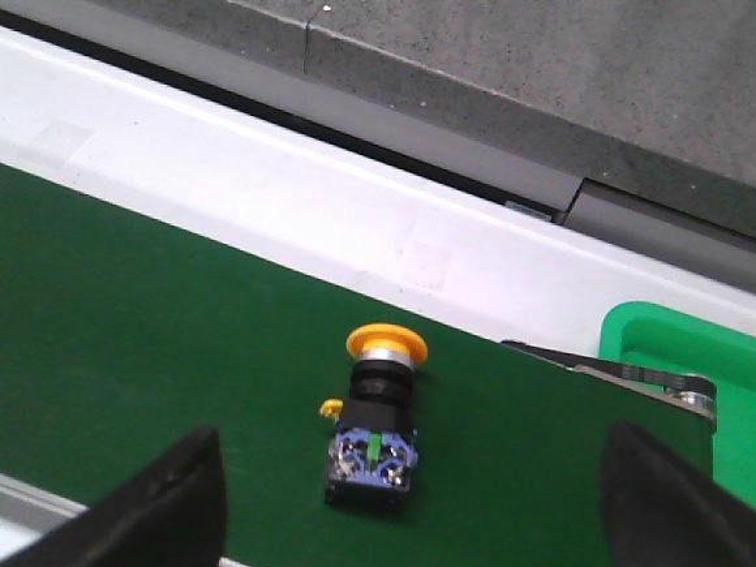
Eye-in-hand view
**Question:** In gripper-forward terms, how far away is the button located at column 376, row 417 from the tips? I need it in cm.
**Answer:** ~14.0 centimeters

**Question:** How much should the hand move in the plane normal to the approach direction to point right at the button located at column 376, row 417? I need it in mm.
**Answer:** 20 millimeters to the left and 73 millimeters down

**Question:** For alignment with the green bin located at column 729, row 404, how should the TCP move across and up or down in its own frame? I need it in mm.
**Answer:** 205 millimeters to the right and 146 millimeters down

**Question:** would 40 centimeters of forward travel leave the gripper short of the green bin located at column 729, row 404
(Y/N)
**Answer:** N

